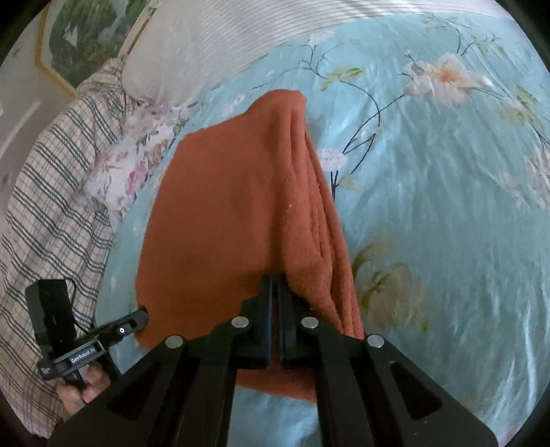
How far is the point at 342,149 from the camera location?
6.84 inches

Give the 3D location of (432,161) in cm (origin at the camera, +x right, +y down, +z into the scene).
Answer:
(11.0, -4.6, 11.0)

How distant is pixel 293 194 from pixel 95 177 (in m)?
0.687

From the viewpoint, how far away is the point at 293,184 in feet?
0.452

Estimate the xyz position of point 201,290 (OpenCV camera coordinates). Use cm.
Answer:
(-5.4, 4.7, 15.0)

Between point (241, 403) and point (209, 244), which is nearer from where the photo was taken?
point (241, 403)

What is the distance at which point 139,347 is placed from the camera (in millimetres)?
192

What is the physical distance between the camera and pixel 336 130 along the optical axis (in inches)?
7.52

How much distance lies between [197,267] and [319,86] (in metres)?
0.271

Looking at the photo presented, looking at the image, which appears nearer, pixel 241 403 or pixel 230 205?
pixel 241 403

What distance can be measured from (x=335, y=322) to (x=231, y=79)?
59.7cm

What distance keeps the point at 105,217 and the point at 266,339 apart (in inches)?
27.82

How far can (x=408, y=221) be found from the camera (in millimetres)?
107

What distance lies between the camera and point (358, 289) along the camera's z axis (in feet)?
0.369

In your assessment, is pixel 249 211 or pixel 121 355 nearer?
pixel 249 211

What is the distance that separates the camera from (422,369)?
62 millimetres

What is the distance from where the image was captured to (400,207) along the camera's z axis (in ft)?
0.378

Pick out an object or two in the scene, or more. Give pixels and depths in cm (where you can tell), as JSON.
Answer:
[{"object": "plaid blanket", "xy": [45, 192]}, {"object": "floral pillow", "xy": [130, 165], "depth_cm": 52.1}]
